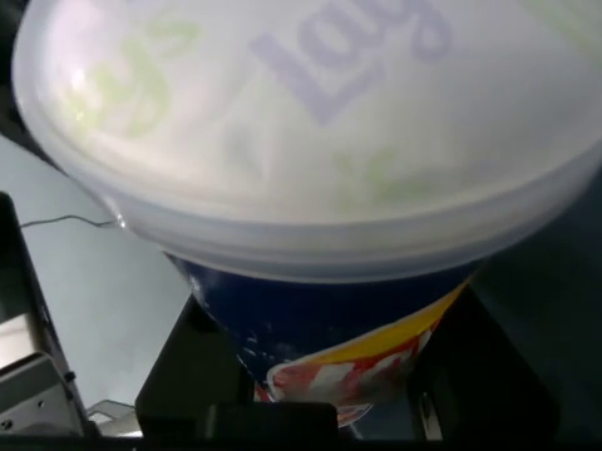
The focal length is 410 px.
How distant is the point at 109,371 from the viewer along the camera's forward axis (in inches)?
45.68

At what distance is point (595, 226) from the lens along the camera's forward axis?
0.295 meters

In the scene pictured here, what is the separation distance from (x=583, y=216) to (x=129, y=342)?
3.905 feet

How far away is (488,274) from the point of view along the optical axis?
281mm

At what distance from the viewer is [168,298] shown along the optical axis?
1.237 meters

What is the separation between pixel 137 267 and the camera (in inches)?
51.15

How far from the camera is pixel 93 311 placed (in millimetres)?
1251

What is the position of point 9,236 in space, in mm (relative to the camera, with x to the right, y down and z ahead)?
(-342, 13, 467)

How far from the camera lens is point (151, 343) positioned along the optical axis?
118.2 centimetres

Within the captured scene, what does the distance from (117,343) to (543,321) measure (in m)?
1.202

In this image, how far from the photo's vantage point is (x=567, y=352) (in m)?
0.248

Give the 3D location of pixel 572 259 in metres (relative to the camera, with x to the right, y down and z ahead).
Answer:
(0.182, 0.023, 0.281)

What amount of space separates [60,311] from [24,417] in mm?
1004

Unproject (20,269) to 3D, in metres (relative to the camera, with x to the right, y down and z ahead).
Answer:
(-0.315, 0.050, 0.449)

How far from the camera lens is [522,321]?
261mm
